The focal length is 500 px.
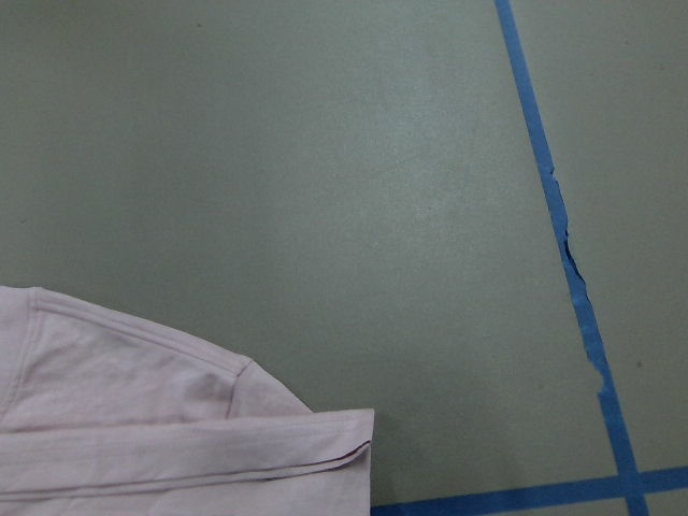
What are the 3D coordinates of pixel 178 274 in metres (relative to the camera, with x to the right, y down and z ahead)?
(-0.098, 0.011, 0.292)

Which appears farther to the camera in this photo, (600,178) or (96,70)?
(96,70)

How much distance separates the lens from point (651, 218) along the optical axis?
0.294 metres

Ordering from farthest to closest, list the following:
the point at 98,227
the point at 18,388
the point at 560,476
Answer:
the point at 98,227 > the point at 18,388 > the point at 560,476

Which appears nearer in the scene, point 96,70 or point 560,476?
point 560,476

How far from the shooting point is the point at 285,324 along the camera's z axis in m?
0.281

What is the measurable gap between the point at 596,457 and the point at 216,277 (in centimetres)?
22.5

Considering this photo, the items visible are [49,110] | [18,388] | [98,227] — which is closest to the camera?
[18,388]

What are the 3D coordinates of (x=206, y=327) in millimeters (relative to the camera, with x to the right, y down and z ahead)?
(-78, 40, 281)

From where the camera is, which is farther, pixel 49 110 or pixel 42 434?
pixel 49 110

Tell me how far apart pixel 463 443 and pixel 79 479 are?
0.200 metres

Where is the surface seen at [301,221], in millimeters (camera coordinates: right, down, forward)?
(-27, -21, 301)

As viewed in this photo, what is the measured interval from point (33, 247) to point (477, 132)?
0.283m

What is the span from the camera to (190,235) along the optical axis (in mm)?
300

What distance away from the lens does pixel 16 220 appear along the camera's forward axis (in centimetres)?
30.6

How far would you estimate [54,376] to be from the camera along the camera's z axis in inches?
10.80

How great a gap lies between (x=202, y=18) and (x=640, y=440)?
38.0cm

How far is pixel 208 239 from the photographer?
0.979 ft

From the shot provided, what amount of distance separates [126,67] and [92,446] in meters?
0.246

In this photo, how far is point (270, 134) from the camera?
0.322m

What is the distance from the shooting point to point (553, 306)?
279mm

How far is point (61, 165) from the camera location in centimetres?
31.9

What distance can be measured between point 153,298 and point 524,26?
11.95 inches
